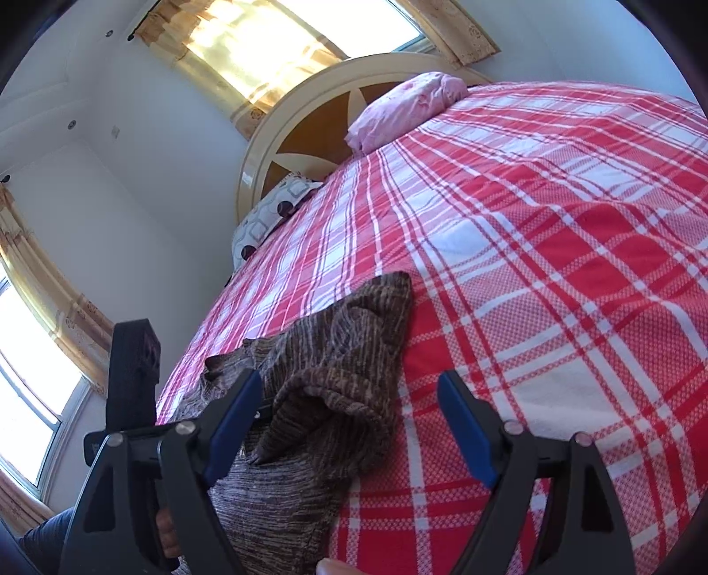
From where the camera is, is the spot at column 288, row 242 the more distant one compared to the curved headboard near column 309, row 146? nope
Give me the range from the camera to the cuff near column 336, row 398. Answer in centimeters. Somewhere near 14.0 centimeters.
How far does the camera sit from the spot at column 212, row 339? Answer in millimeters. Around 660 millimeters.
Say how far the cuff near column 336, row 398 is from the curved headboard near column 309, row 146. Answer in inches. approx 61.5 inches
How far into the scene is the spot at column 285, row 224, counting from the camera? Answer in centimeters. The spot at column 285, row 224 sits about 114.3 centimeters away.
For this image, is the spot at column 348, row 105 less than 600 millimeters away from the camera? nope
